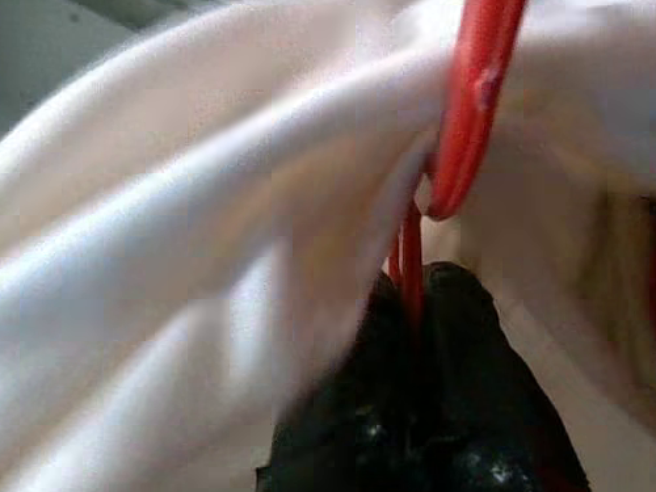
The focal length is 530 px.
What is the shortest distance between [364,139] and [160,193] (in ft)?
0.08

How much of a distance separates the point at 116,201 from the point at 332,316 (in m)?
0.03

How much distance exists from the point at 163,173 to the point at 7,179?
0.03m

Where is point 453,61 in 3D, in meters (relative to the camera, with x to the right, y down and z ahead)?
(0.014, -0.021, 0.058)

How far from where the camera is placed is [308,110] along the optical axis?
0.06 metres

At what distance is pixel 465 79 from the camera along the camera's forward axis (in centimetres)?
5.5

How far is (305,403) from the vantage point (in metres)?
0.06

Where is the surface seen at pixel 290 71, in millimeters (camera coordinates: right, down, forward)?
(-5, -24, 73)

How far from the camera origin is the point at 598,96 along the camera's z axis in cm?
7.6

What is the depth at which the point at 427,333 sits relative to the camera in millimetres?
69

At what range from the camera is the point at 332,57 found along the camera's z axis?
0.07m

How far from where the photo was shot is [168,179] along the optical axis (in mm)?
62

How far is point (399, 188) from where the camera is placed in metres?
0.07

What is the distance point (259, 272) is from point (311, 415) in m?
0.02

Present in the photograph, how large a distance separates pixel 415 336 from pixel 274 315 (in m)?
0.02

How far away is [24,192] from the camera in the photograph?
0.233ft

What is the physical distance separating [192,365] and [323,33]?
0.162 ft

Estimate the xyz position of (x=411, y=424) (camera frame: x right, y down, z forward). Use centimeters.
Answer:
(1.0, 2.1, 6.2)
